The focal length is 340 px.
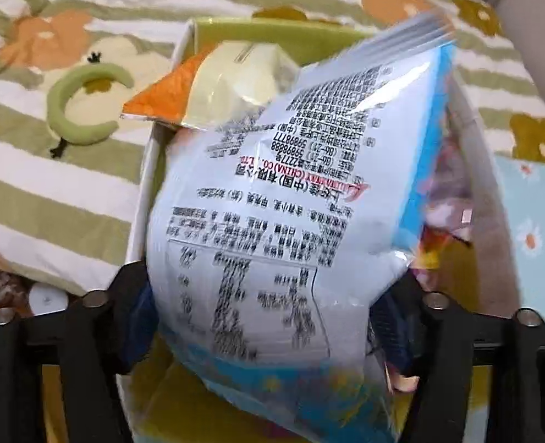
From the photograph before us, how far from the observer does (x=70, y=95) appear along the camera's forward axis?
557mm

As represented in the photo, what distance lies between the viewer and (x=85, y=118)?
54.9 cm

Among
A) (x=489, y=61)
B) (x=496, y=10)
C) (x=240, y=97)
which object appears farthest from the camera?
(x=496, y=10)

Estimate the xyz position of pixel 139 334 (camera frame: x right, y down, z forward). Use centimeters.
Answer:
(-3.5, 3.2, 8.2)

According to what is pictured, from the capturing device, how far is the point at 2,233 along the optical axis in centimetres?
48.4

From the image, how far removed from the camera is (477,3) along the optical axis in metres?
0.938

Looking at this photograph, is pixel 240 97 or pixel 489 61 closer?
pixel 240 97

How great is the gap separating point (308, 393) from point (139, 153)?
1.794 feet

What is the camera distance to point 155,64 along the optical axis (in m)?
0.613

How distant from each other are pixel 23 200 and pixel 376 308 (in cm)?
62.4

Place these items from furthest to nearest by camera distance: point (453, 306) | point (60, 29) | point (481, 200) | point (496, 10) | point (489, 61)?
1. point (496, 10)
2. point (489, 61)
3. point (60, 29)
4. point (481, 200)
5. point (453, 306)

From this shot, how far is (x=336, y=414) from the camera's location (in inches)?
3.59

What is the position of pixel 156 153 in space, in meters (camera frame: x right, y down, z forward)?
(-0.074, -0.041, 0.203)

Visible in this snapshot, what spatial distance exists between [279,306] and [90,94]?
2.167ft

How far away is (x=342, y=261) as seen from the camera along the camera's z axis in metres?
0.079

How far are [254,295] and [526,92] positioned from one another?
1120mm

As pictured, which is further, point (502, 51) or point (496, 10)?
point (496, 10)

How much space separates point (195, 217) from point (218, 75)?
0.440 ft

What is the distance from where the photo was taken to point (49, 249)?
0.503m

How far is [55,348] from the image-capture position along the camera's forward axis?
0.068 m

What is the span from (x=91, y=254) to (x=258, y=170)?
20.50 inches

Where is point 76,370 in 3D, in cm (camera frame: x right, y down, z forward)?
(-3.9, 3.3, 5.7)

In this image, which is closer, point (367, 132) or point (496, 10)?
point (367, 132)
